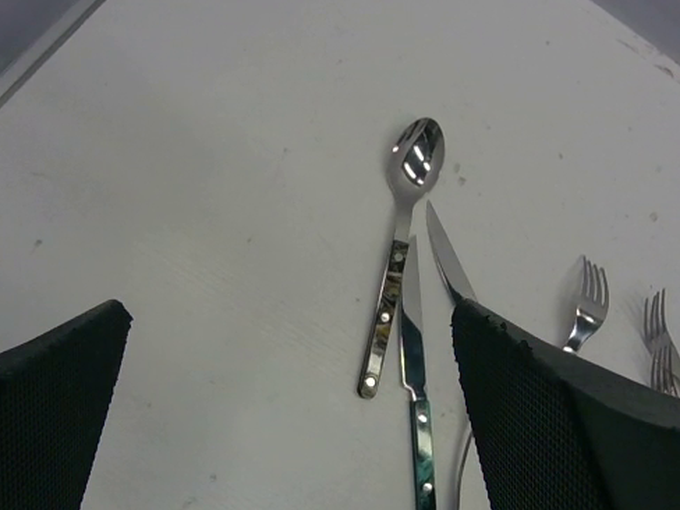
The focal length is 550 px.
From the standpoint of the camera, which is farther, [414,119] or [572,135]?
[572,135]

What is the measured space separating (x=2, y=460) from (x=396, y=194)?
1.159 feet

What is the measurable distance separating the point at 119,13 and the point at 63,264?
0.197 m

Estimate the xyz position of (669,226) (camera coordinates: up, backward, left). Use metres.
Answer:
(0.025, -0.481, -0.285)

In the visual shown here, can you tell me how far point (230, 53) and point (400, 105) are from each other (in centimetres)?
14.1

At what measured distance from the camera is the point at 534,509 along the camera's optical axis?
0.098m

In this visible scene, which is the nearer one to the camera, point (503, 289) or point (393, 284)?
point (393, 284)

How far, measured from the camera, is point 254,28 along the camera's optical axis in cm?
42.5

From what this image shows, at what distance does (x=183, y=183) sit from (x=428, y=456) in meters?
0.257

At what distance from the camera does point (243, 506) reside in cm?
34.4

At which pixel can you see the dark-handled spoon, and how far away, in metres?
[393, 268], 0.397 metres

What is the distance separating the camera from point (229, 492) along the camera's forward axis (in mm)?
344

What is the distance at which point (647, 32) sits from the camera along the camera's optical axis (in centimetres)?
53.2

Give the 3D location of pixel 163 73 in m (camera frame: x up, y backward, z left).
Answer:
(0.136, -0.397, 0.132)

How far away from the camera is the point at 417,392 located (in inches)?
15.26

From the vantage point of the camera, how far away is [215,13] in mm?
420

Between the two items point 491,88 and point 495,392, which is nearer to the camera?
point 495,392

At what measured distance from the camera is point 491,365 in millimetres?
120
